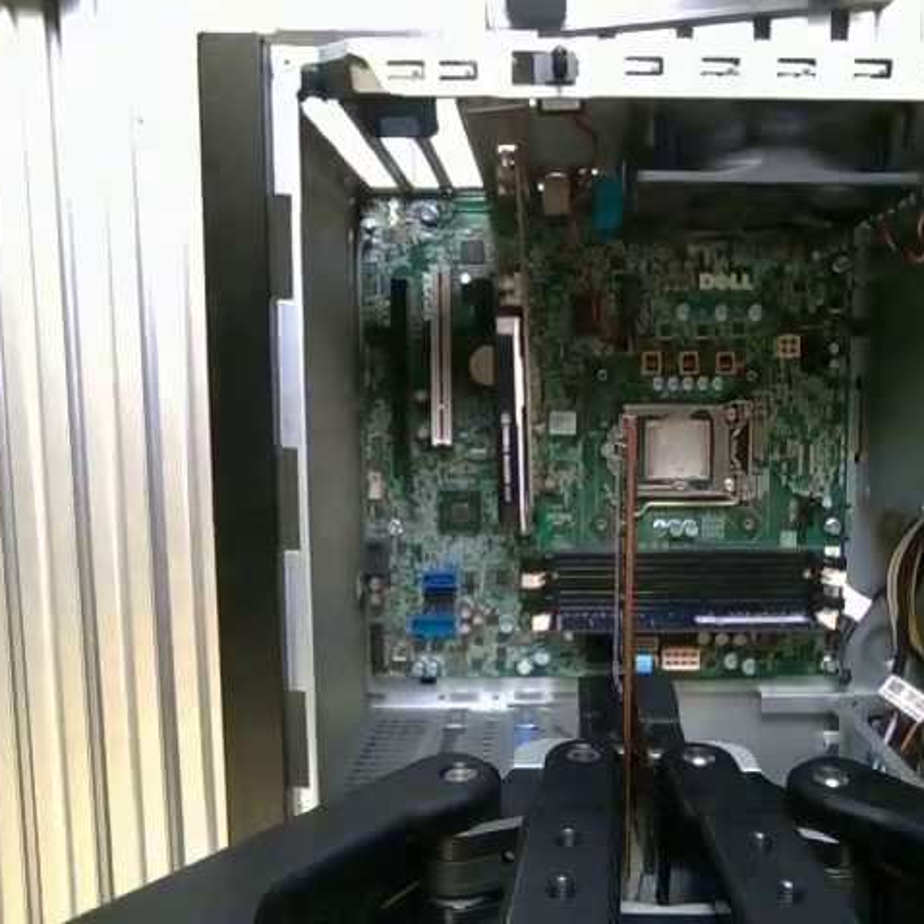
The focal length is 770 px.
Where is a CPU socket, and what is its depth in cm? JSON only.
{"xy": [691, 445], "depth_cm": 38.4}
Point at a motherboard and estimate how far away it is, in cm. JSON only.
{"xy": [519, 329], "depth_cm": 31.5}
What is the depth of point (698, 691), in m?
0.41
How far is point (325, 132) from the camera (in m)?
0.30
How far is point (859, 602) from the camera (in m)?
0.40
